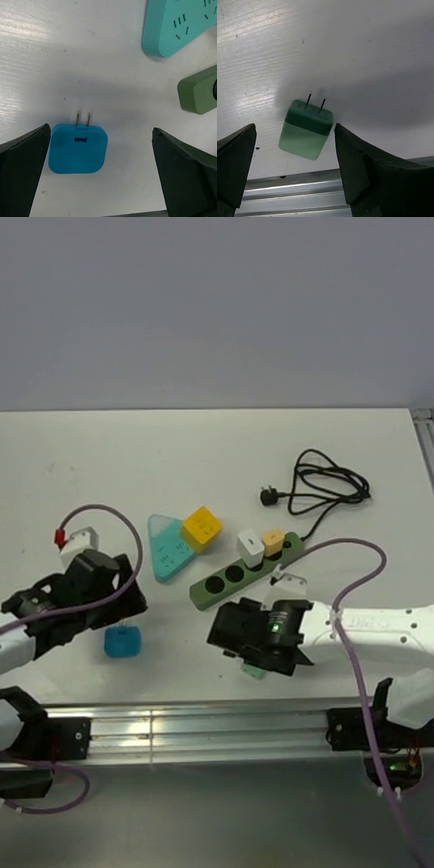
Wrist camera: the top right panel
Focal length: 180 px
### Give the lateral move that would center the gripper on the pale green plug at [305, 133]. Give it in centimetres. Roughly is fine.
1 centimetre right

